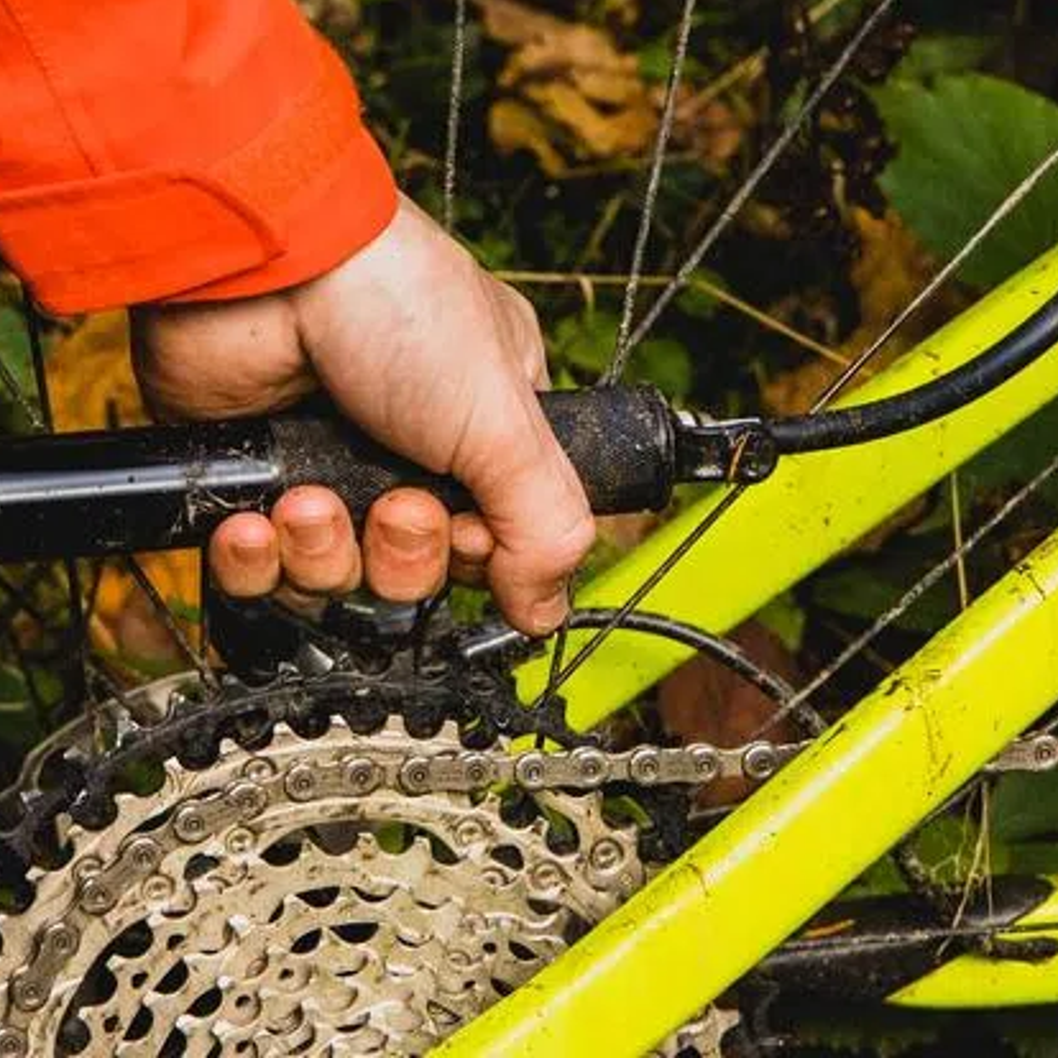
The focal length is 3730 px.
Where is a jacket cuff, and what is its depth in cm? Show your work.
Position in the image: (205, 215)
Edge pixels: (11, 261), (384, 169)
Apparent span = √((384 - 11)² + (261 - 169)²) = 384 px
True span ≈ 8.3 cm
Distance from the camera = focal length × true span / apparent span = 3730 × 8.3 / 384 = 80.6 cm
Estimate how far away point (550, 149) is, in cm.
127.3
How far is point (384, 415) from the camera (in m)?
0.83
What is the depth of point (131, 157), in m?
0.79
